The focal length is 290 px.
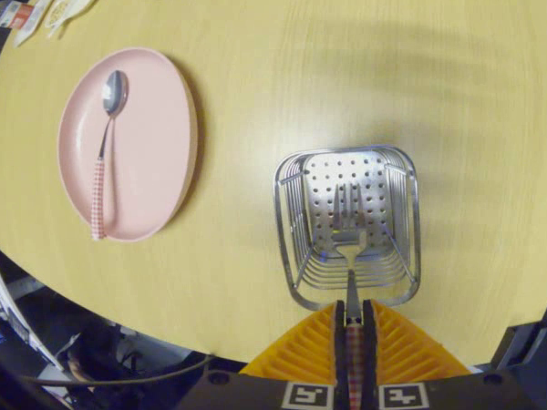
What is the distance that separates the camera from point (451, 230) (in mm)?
225

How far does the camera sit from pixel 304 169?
243 mm

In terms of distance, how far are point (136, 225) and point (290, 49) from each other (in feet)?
0.84

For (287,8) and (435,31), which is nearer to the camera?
(435,31)

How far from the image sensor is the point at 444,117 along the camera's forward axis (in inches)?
8.32

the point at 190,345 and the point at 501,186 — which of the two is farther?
the point at 190,345

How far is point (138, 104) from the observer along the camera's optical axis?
0.903ft

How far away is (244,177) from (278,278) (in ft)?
0.37

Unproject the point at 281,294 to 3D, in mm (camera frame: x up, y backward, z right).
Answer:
(-100, -278, 3)

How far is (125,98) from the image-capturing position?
10.78 inches

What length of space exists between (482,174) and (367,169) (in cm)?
10.8

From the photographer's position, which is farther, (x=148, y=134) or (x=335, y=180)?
(x=148, y=134)

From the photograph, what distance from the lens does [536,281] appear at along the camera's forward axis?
209 millimetres

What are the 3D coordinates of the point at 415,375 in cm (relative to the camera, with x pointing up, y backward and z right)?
(-6.6, -7.2, 3.9)

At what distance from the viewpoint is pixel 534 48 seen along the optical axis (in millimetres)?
167

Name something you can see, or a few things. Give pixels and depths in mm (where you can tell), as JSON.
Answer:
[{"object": "wire cutlery holder", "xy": [346, 223]}, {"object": "wooden table", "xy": [338, 72], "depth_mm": 228}, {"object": "pink plate", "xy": [129, 141], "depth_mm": 286}]

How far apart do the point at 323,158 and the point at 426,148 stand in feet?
0.29

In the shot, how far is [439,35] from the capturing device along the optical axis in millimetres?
196
